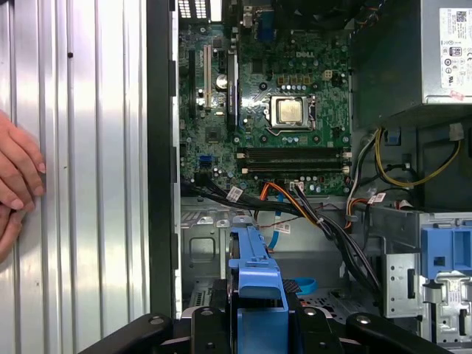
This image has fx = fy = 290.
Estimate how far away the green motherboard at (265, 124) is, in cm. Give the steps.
Actual size ~ 20.2 cm
Endpoints: (265, 39), (265, 180)
Apparent size = 180 - 39 = 141 px
Depth = focal length * actual size / apparent size = 290 * 20.2 / 141 = 41.5 cm
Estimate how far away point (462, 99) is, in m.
0.281
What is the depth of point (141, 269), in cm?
42.1
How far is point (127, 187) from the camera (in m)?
0.424
